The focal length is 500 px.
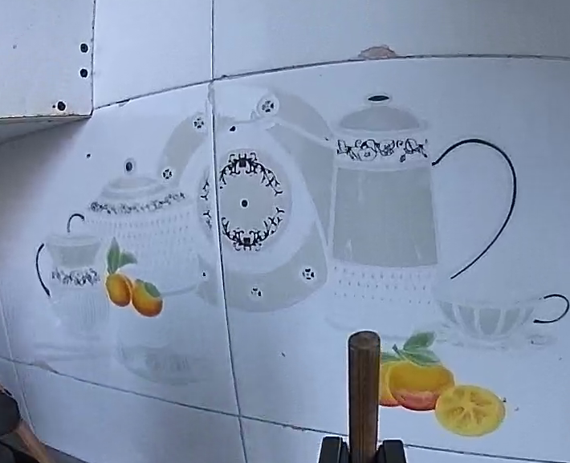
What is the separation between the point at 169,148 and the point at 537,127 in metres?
0.222

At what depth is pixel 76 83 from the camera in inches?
13.04

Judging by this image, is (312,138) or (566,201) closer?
(566,201)

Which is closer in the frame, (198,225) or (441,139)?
(441,139)

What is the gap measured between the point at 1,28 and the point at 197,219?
0.192 metres

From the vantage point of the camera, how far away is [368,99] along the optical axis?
0.843ft

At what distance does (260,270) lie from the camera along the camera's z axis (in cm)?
30.2

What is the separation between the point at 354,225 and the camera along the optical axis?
270mm

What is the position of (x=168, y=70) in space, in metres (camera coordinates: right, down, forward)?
(-0.079, -0.109, 0.313)

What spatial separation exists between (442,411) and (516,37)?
21.2 centimetres

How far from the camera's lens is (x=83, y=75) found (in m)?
0.337

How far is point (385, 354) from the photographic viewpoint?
272 millimetres

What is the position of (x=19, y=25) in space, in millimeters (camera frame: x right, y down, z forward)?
(-182, -146, 280)

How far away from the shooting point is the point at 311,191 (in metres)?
0.279

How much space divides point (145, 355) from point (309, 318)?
146 mm

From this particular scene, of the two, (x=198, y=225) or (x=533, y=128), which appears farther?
(x=198, y=225)

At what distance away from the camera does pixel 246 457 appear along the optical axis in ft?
1.093
